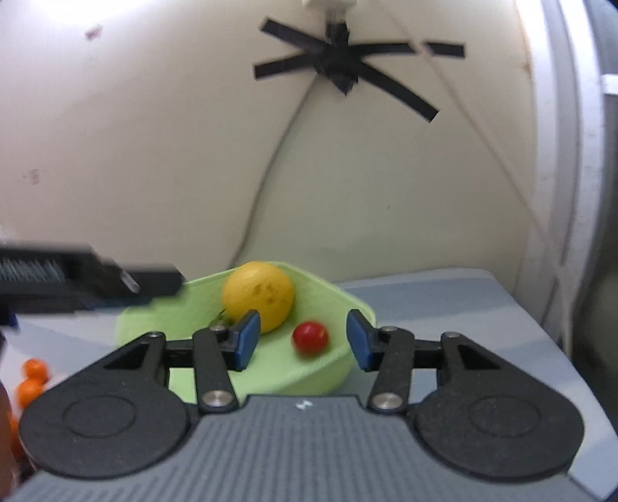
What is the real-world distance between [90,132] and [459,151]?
0.447m

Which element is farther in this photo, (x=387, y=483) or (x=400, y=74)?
(x=400, y=74)

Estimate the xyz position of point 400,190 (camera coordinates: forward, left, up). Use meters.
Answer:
(0.292, -0.104, 0.063)

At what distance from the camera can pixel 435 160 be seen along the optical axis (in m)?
0.274

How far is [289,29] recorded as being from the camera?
0.712 ft

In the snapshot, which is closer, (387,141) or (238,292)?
(238,292)

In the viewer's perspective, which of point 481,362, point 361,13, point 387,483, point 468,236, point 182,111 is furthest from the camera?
point 468,236

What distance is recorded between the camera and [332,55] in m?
0.230

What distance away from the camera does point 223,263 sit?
0.341 metres

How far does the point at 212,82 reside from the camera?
0.252 meters

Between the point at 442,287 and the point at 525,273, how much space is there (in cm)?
17.0

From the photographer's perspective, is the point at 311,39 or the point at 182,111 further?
the point at 182,111

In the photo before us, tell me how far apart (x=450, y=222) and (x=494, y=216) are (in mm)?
63

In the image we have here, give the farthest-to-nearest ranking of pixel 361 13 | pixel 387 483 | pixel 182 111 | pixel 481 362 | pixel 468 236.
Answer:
pixel 468 236, pixel 182 111, pixel 361 13, pixel 481 362, pixel 387 483

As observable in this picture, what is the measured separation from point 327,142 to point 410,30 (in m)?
0.156

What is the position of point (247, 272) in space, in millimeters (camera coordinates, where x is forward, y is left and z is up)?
(225, 44, -18)

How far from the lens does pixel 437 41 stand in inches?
8.55

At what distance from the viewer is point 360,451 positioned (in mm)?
42

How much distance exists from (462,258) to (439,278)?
0.230ft

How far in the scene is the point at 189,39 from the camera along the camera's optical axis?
22.9 centimetres

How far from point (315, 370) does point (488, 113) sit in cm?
31.1

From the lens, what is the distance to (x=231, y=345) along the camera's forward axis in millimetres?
90

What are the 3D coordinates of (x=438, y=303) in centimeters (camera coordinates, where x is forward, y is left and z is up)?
(24.0, -12.4, -4.9)
